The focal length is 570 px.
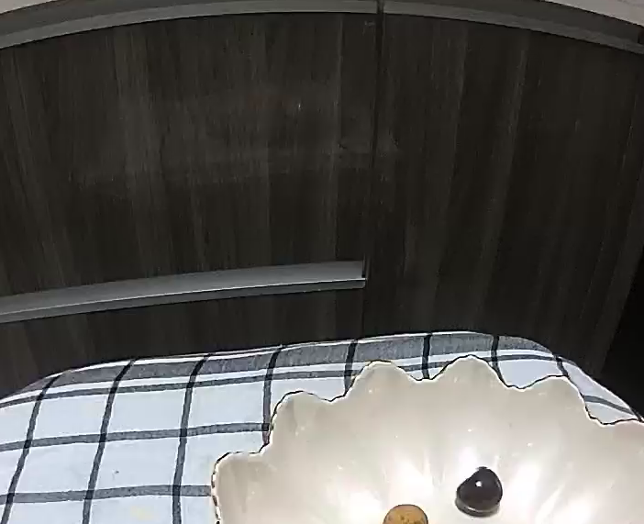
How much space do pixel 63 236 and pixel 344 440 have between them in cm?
45.3

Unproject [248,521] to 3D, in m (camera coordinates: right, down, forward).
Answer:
(-0.040, 0.136, 0.274)

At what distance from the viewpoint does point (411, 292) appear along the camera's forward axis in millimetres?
746

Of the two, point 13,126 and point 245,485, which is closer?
point 245,485

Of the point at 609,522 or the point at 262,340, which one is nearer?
the point at 609,522

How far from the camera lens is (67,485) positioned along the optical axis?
1.085 feet

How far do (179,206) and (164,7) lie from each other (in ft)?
0.751

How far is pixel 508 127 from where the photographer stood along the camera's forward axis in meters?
0.651

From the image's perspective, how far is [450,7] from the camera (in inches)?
22.50

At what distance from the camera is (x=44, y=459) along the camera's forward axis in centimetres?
35.0

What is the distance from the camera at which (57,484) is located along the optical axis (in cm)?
33.2

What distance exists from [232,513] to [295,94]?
453 mm

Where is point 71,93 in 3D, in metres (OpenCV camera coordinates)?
(-0.262, -0.192, 0.545)

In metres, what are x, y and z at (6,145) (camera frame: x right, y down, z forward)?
(-0.345, -0.146, 0.553)

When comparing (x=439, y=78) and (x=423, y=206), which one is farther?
(x=423, y=206)

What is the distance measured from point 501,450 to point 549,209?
465 mm

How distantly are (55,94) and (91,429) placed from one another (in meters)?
0.366

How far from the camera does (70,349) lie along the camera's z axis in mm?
689

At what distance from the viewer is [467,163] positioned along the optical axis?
2.187ft

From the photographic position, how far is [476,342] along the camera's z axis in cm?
47.2

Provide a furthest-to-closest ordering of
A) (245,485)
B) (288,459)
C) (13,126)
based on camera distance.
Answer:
(13,126) > (288,459) > (245,485)

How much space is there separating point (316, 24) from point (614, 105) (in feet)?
1.290

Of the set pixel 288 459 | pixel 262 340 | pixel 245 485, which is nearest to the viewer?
pixel 245 485
